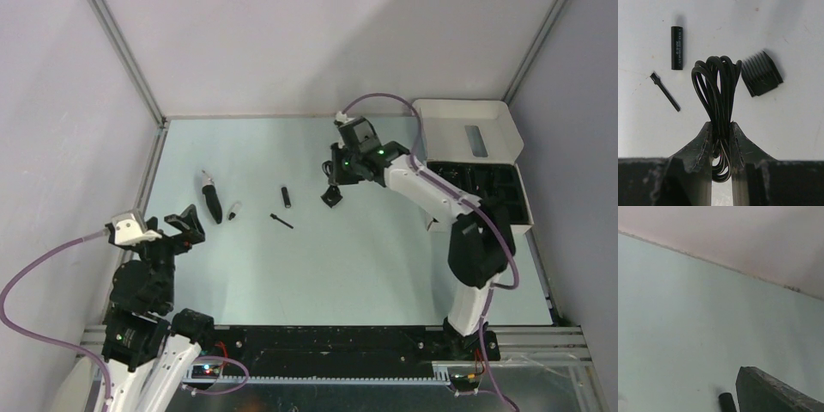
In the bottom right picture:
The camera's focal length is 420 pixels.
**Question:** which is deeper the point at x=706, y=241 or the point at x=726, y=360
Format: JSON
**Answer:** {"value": "point at x=706, y=241"}

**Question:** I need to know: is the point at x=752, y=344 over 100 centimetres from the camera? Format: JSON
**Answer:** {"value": false}

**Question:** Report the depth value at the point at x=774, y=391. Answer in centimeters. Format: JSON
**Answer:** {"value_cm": 12.1}

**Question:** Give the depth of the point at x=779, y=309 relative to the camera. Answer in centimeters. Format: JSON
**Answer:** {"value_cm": 76.2}

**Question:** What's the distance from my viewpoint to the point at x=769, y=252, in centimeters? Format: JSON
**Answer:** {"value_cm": 79.4}

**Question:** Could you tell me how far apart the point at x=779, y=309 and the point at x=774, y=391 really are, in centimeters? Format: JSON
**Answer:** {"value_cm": 64.6}

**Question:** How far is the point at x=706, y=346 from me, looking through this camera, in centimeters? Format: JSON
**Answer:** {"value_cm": 61.7}

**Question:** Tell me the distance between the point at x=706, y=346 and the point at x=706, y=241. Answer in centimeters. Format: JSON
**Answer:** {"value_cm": 23.3}

